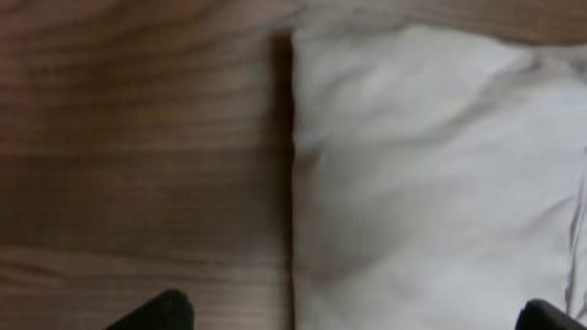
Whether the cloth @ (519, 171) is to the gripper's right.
Yes
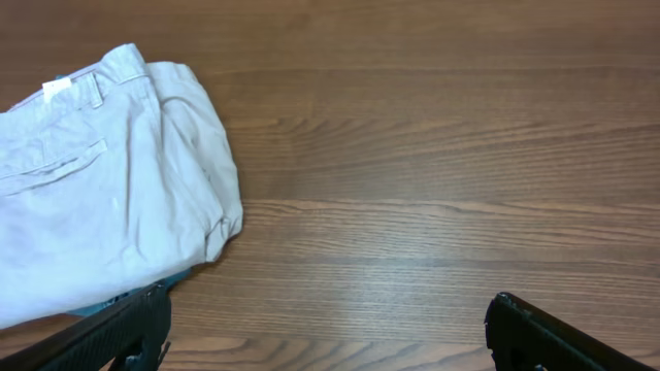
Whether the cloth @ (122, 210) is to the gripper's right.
No
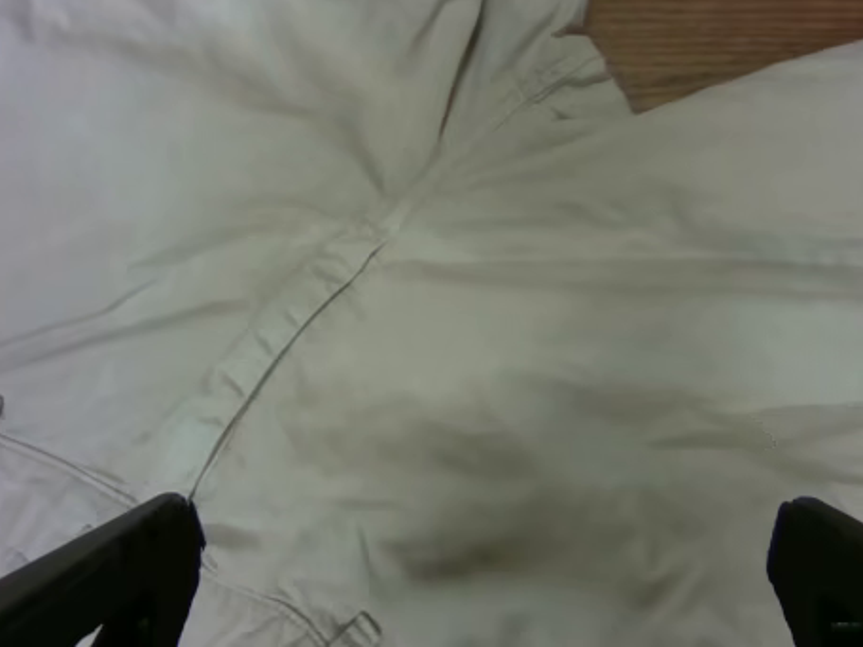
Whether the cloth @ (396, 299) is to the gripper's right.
No
